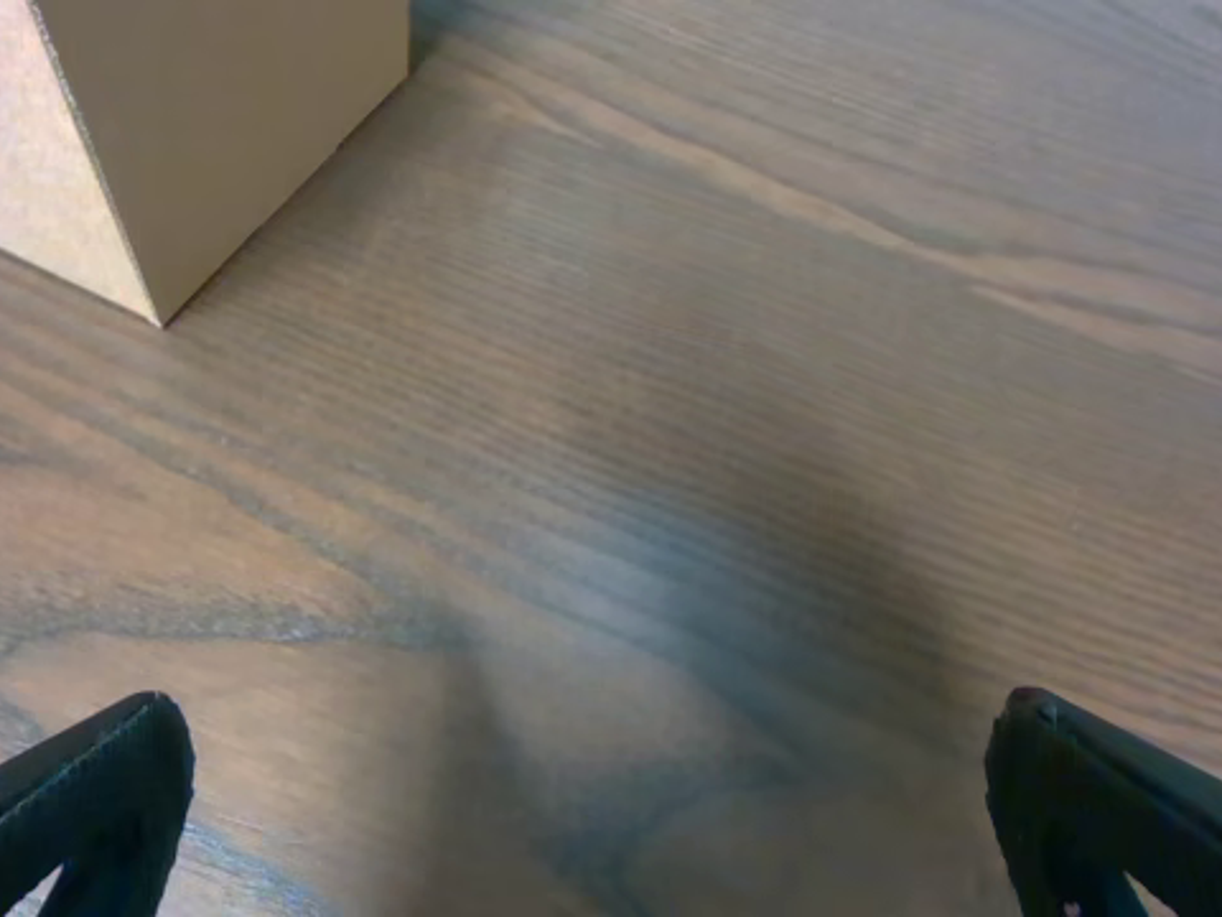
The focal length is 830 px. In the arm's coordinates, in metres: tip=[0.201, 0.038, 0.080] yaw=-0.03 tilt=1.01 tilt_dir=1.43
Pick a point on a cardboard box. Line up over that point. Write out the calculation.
Cardboard box: pixel (98, 128)
Going straight down, the gripper lands at: (506, 861)
Gap right in the picture: about -0.100 m
Gap up in the picture: about 0.129 m
Picture right, in the arm's axes = (cos(yaw), sin(yaw)) = (cos(-0.03), sin(-0.03)) = (1.000, -0.030)
Picture up, in the arm's axes = (-sin(yaw), cos(yaw)) = (0.030, 1.000)
Move = gap right * picture right + gap up * picture up = -0.100 * (1.000, -0.030) + 0.129 * (0.030, 1.000) = (-0.096, 0.132) m
Target = tip + move = (0.201, 0.038) + (-0.096, 0.132) = (0.105, 0.170) m
Distance to move = sqrt((-0.096)^2 + 0.132^2) = 0.163 m
Lined up before the move (within 0.02 m)? 0.163 >= 0.02, so no
